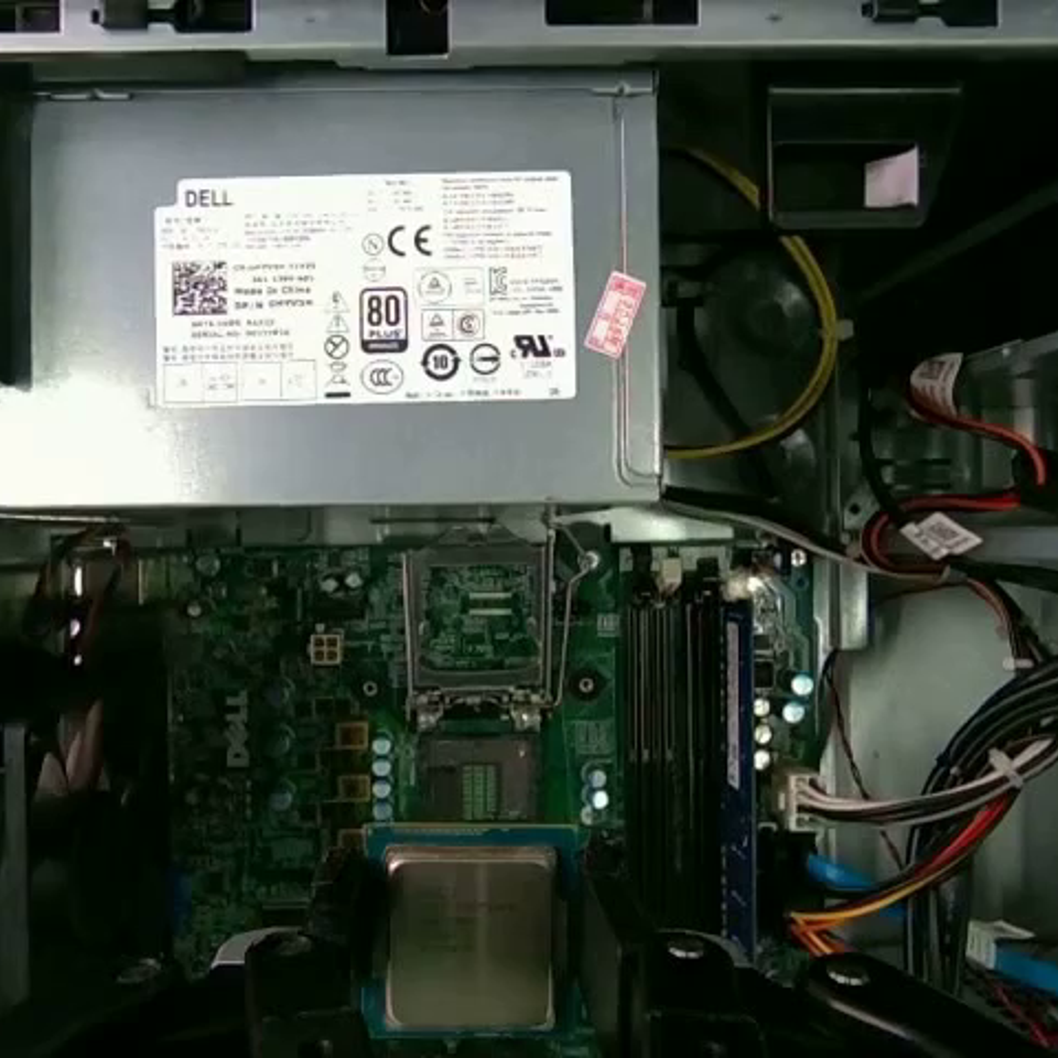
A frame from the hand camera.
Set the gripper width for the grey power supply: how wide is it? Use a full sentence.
A gripper closing on the grey power supply needs an opening of about 106 mm.
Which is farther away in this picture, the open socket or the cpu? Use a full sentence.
Out of the open socket and the cpu, the one further from the camera is the open socket.
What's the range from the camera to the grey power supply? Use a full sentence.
Looking through the camera, the grey power supply is about 162 mm away.
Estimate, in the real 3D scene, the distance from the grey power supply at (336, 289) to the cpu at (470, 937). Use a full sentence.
Between the grey power supply and the cpu, the distance is 118 mm.
